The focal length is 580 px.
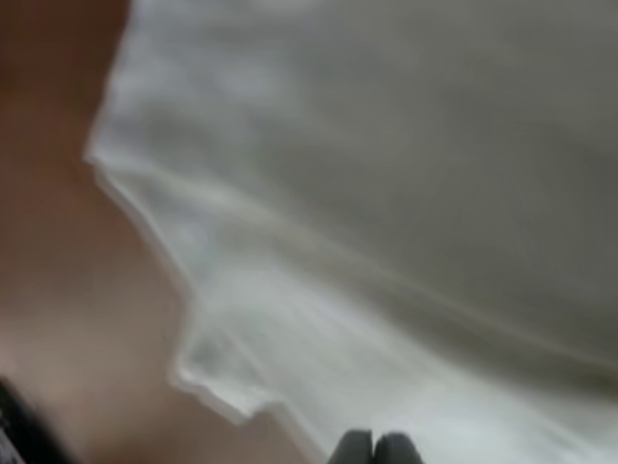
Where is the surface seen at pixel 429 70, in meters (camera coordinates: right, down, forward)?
(0.034, -0.045, 0.161)

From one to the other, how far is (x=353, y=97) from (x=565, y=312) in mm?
93

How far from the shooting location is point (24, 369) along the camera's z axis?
0.565m

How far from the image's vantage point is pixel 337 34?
7.34 inches

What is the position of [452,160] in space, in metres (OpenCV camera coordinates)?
(0.040, -0.020, 0.160)

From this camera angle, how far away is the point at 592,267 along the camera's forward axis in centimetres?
13.4

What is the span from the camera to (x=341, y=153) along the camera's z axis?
196mm

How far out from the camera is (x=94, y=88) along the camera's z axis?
330 millimetres

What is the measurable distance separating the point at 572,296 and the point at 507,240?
22 millimetres

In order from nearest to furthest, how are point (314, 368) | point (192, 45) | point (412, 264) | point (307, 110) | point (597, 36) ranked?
point (597, 36), point (412, 264), point (307, 110), point (314, 368), point (192, 45)

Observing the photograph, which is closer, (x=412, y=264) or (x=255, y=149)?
(x=412, y=264)

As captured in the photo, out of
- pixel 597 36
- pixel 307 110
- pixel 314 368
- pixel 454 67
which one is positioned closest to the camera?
pixel 597 36

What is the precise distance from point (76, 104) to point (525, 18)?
0.287 metres

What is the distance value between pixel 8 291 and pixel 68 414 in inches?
5.45

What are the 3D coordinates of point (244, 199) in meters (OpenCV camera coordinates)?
(-0.025, -0.013, 0.242)

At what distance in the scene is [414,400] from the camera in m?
0.190

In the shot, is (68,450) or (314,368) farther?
(68,450)

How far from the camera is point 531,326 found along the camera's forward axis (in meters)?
0.151

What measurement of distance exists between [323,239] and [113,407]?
264 millimetres

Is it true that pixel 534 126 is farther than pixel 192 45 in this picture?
No

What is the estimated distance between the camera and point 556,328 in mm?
145

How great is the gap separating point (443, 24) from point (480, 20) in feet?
0.039

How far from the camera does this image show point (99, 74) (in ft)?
1.060
